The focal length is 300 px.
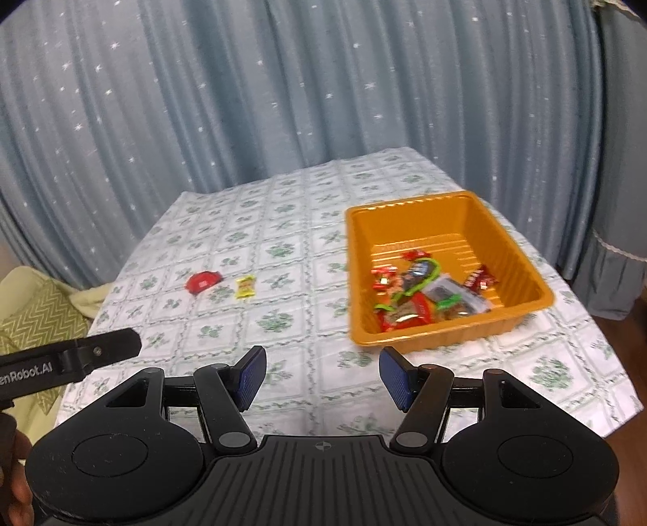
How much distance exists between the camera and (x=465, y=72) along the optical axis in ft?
2.417

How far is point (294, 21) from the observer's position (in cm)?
62.8

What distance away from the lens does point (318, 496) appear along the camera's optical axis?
0.042m

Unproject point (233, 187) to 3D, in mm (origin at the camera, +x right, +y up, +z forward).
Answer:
(-280, 292, 905)

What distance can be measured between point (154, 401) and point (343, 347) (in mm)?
293

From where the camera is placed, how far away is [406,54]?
2.386ft

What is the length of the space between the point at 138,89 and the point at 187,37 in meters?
0.229

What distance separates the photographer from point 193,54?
66.3cm

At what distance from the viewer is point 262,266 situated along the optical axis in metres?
0.516

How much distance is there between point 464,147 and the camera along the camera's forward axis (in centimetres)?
92.8

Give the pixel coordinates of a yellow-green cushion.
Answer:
(36, 319)

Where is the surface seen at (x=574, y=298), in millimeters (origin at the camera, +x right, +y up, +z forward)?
(330, -25, 294)

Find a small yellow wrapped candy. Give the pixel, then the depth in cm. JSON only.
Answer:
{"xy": [245, 286], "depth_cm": 46.9}

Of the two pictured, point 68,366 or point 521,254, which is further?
point 521,254

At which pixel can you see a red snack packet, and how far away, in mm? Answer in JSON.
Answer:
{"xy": [203, 281], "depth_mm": 501}

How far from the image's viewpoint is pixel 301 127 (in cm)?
84.0

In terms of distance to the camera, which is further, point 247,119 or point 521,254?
point 247,119

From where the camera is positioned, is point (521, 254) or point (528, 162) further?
point (528, 162)

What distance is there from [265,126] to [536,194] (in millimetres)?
1130

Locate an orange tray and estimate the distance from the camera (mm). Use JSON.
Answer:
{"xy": [445, 214], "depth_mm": 451}

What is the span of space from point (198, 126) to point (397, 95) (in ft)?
2.035
